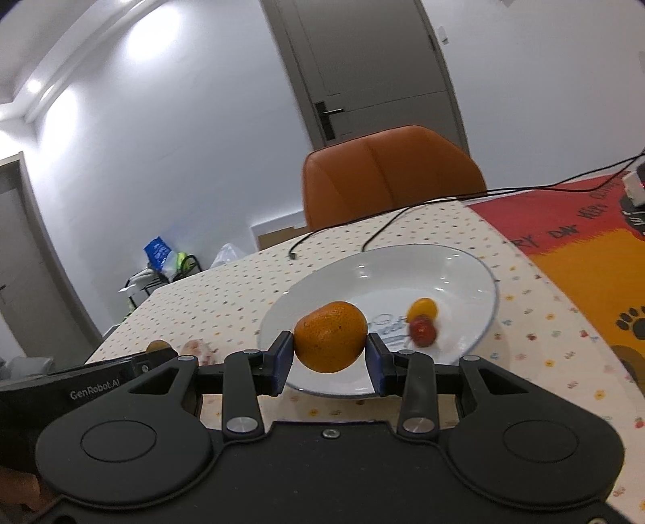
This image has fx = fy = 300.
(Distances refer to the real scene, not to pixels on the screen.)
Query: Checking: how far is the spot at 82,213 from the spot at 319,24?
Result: The distance of the spot at 82,213 from the spot at 319,24 is about 227 centimeters.
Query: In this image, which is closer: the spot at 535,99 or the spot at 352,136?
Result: Checking the spot at 535,99 against the spot at 352,136, the one with less depth is the spot at 535,99.
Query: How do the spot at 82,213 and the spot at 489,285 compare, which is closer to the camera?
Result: Comparing the spot at 82,213 and the spot at 489,285, the smaller distance from the camera belongs to the spot at 489,285.
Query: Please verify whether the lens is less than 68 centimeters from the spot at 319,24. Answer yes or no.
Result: No.
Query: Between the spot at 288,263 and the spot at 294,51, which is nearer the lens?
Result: In the depth comparison of the spot at 294,51 and the spot at 288,263, the closer one is the spot at 288,263.
